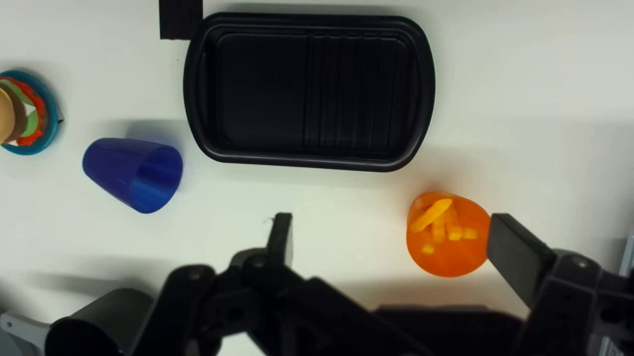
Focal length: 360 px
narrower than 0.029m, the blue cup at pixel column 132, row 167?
Nope
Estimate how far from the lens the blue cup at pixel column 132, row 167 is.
~0.359m
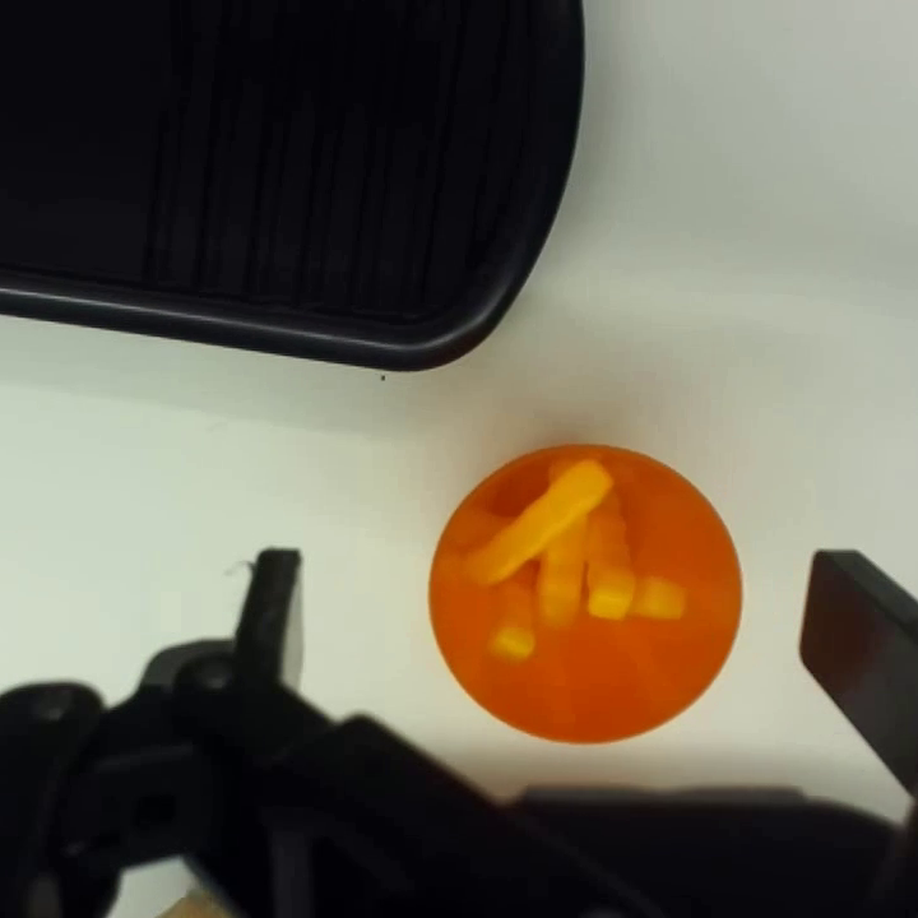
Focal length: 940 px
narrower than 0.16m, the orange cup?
Yep
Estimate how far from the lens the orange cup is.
~0.270m
